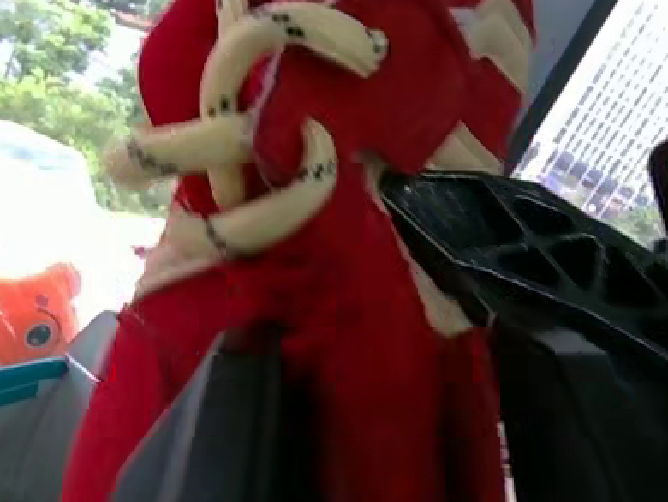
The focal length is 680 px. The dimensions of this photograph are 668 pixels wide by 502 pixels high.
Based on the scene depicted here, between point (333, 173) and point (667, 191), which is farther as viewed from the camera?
point (667, 191)

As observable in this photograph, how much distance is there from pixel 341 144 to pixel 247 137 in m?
0.012

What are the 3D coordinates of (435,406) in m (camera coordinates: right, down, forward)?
(0.013, 0.019, 0.083)

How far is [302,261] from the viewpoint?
0.274 ft

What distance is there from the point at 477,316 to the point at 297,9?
0.145ft

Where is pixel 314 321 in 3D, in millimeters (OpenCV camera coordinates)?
(-2, 9, 82)

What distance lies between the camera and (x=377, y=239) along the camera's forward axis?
0.276 ft

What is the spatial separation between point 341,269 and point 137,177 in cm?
2.8

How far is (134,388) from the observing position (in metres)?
0.098

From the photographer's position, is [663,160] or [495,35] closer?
[495,35]

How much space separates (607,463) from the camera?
0.064 meters

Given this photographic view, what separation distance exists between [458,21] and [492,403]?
0.054m

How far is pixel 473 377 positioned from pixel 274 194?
0.110 feet

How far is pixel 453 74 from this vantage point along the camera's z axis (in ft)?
0.322

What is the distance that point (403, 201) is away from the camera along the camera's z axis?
92 mm

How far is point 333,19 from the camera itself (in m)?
0.084

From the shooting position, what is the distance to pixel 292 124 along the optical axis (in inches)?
3.29

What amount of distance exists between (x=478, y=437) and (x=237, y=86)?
53 millimetres

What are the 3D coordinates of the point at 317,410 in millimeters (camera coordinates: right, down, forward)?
(-2, 19, 80)

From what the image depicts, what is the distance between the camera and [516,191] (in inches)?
4.24
